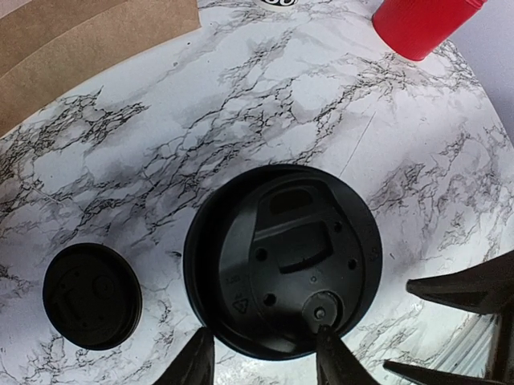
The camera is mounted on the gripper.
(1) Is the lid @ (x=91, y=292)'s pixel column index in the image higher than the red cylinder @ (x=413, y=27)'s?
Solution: no
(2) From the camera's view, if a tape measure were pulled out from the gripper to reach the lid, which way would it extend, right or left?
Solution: left
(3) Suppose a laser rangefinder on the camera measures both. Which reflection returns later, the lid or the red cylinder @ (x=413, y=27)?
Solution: the red cylinder
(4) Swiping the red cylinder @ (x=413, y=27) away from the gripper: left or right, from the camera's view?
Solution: right
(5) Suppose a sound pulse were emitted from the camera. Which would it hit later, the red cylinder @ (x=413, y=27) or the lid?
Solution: the red cylinder
